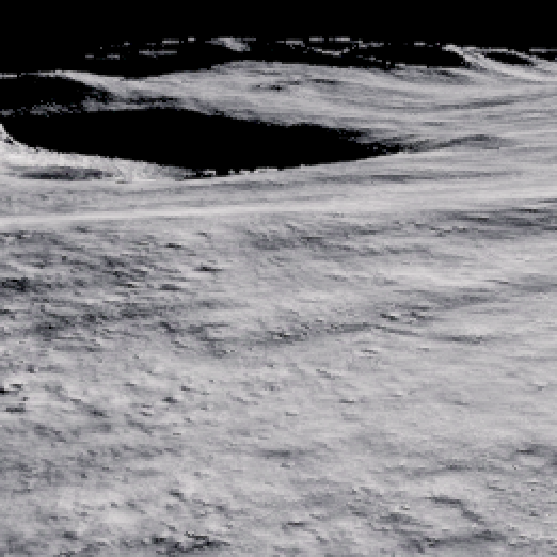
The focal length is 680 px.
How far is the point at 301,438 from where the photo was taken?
13675mm

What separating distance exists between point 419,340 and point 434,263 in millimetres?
11062

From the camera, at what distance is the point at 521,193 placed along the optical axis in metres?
48.3

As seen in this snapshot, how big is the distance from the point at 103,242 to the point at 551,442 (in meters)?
30.8

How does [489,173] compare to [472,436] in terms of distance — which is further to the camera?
[489,173]

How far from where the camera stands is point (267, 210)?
5140 centimetres

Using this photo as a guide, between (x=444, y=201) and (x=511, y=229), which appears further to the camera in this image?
(x=444, y=201)

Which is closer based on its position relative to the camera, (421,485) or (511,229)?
(421,485)

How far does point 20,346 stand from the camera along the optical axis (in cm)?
2343

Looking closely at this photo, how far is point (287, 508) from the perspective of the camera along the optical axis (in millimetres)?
11012

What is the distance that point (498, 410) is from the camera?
1332 centimetres

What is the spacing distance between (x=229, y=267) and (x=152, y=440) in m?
17.4

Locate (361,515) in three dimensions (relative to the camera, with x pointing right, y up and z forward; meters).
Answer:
(1.33, -3.67, 10.36)

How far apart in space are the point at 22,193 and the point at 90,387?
71.5 m

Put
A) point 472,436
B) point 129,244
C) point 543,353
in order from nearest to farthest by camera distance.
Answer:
point 472,436 < point 543,353 < point 129,244

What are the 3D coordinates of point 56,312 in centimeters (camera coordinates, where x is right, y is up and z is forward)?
(-808, -134, 2706)

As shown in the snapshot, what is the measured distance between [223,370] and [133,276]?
13.7 metres

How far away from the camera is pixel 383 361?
1788cm

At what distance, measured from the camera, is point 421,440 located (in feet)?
41.3

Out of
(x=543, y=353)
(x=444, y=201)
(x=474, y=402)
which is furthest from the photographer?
(x=444, y=201)

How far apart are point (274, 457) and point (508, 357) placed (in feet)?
22.9

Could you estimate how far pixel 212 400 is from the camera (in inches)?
667

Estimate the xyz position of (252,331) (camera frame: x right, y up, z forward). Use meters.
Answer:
(-0.68, -1.76, 22.36)
